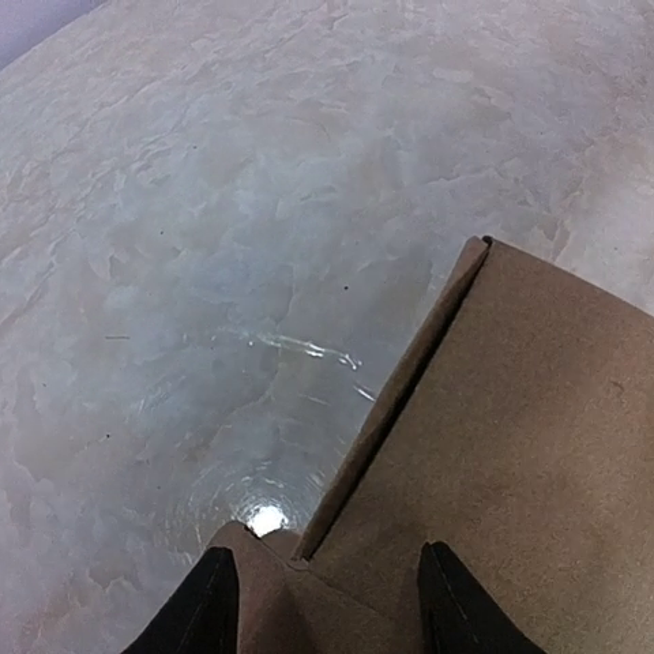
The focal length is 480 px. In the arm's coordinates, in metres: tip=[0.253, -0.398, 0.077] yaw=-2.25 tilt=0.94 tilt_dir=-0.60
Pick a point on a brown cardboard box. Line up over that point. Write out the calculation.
Brown cardboard box: pixel (551, 432)
Spot straight below the gripper: (330, 565)
Offset right in the image ≈ 0.054 m
Offset up in the image ≈ 0.027 m
Image right, in the arm's axes = (cos(yaw), sin(yaw)) = (cos(-2.25), sin(-2.25)) = (-0.628, -0.778)
Image up, in the arm's axes = (-sin(yaw), cos(yaw)) = (0.778, -0.628)
Move = offset right × image right + offset up × image up = 0.054 × (-0.628, -0.778) + 0.027 × (0.778, -0.628) = (-0.013, -0.059) m
Goal = tip + move = (0.253, -0.398) + (-0.013, -0.059) = (0.240, -0.457) m
Length of the move = √((-0.013)² + (-0.059)²) = 0.060 m
Lined up already (within 0.02 m)? 0.060 ≥ 0.02, so no
